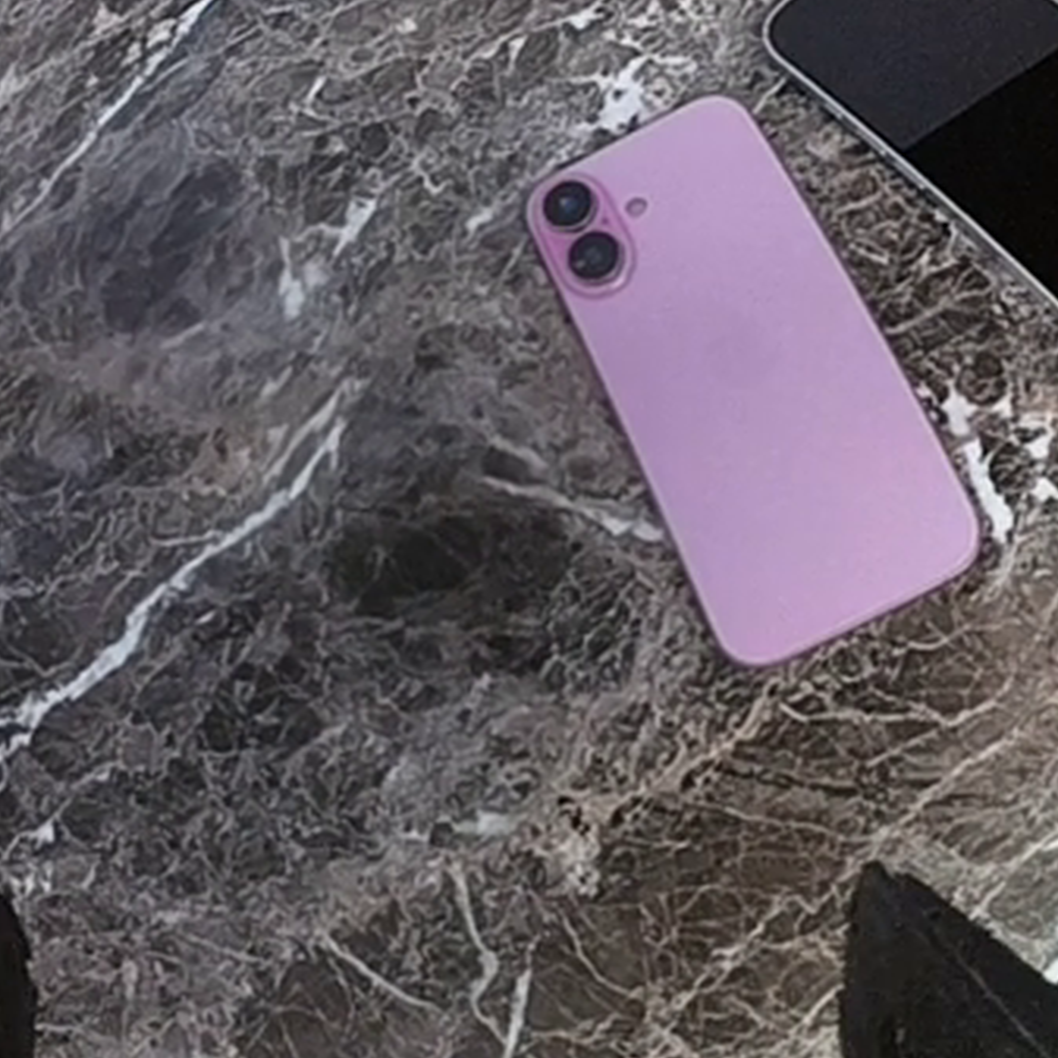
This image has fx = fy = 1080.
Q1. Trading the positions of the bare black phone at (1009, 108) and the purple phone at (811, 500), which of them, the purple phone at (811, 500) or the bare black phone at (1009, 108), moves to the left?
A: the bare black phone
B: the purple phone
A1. A

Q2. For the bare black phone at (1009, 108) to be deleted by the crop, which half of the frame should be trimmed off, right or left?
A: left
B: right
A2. B

